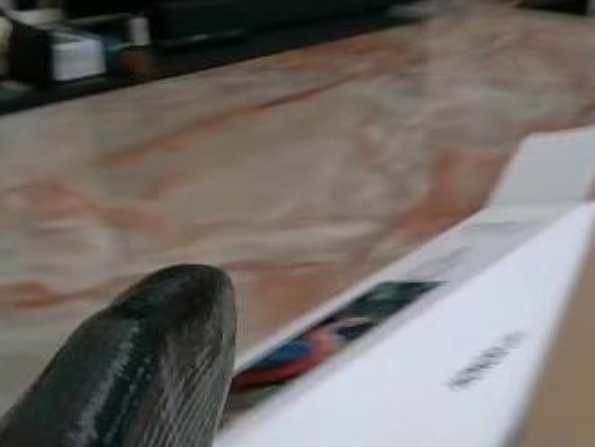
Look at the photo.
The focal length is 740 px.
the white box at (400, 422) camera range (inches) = 8.5
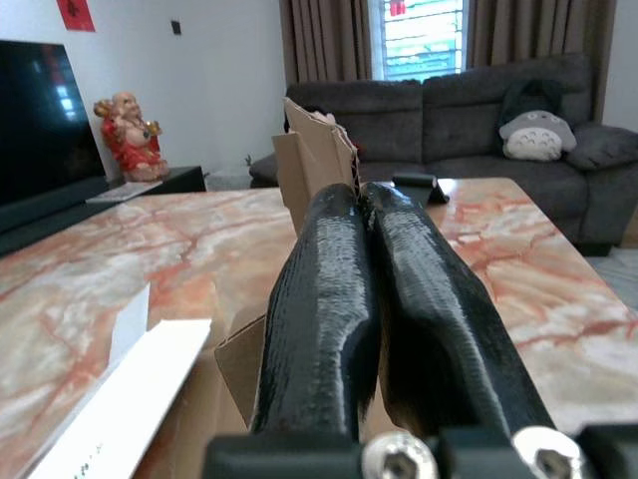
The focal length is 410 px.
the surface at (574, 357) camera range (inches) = 12.3
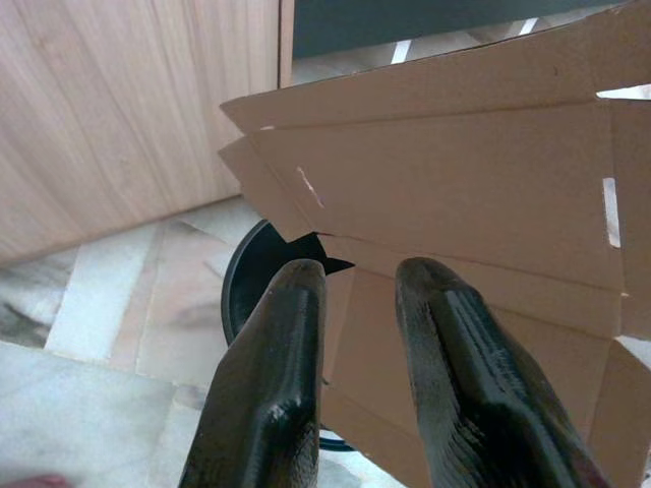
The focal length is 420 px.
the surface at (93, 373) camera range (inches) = 26.6
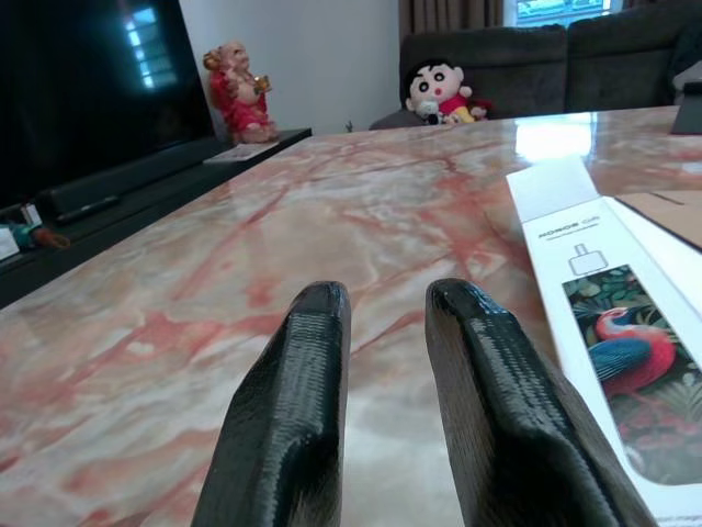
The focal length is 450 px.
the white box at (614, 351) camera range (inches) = 7.6
